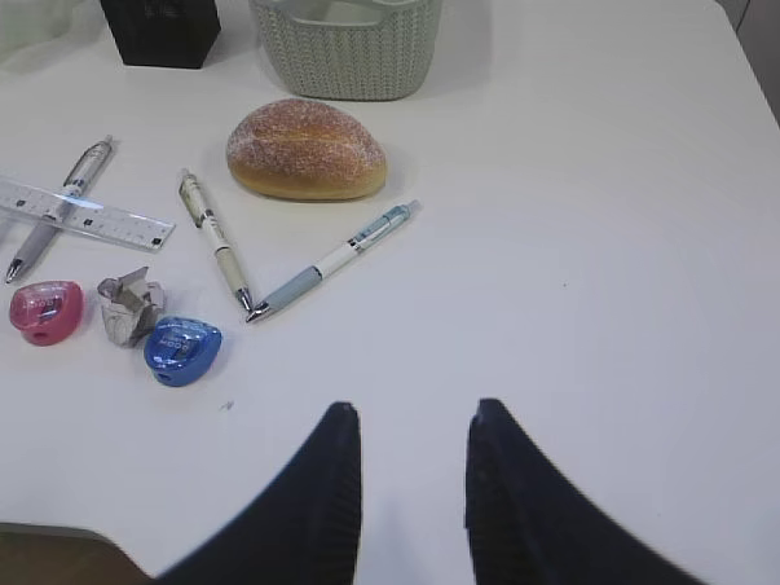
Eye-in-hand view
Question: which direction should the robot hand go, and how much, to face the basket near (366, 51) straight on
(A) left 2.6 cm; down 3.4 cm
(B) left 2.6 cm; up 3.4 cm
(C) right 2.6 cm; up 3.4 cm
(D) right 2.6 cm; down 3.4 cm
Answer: (B) left 2.6 cm; up 3.4 cm

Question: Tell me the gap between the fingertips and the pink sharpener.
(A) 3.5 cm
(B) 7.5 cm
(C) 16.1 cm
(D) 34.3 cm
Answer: (D) 34.3 cm

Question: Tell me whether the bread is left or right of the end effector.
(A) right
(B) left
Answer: (B) left

